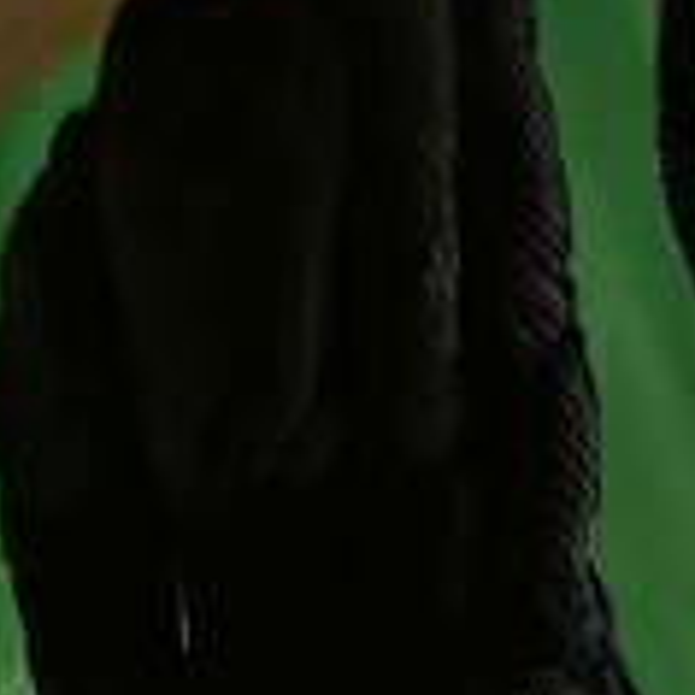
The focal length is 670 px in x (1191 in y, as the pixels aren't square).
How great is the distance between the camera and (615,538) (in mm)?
1386

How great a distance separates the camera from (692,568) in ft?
4.582

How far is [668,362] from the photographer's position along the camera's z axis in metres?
1.370

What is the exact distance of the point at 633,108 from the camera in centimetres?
134.5

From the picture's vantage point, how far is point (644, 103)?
1.344m

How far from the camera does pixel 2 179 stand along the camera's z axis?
1245mm

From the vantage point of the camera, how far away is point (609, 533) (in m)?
1.384
